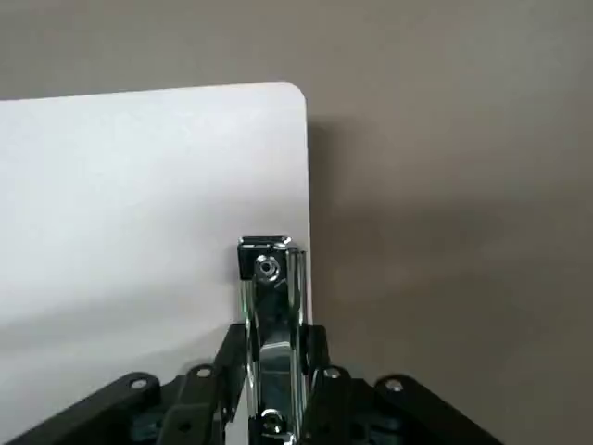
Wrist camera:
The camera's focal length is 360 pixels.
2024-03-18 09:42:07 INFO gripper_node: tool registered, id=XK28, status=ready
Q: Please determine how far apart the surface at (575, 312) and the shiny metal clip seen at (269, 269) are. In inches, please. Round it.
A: 8 inches
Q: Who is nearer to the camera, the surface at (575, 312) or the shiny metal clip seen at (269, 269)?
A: the shiny metal clip seen at (269, 269)
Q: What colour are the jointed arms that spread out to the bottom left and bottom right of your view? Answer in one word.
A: Black
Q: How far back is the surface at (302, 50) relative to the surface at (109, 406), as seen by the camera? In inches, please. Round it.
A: 4 inches
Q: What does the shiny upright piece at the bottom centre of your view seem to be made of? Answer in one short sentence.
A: It seems to be made of polished metal.
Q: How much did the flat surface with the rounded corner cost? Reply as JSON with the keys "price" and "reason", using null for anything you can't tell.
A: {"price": null, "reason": "I can't tell what it cost from a photo."}
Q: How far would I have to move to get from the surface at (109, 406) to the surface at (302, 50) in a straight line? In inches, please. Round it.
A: 7 inches
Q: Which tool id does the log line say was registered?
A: Tool id XK28
